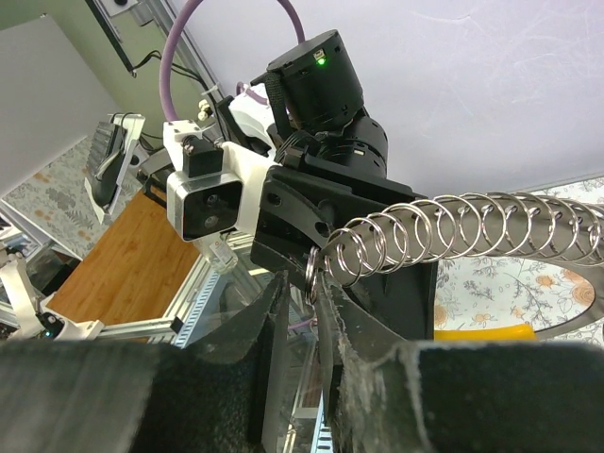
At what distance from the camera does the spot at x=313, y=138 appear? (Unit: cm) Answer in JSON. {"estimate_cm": 25.9}
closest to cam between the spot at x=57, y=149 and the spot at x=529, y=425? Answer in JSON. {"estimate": "spot at x=529, y=425"}
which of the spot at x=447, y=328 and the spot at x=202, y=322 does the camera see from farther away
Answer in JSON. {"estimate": "spot at x=202, y=322"}
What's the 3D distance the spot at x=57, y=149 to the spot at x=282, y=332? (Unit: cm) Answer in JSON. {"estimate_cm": 254.3}
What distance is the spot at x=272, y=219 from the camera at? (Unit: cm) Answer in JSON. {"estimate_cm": 22.4}
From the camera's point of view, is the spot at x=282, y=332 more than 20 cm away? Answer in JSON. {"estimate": false}
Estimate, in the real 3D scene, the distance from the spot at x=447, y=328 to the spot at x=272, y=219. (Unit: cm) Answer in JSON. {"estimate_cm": 40.9}
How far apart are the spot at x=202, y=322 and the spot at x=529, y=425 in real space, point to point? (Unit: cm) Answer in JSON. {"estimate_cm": 83.6}
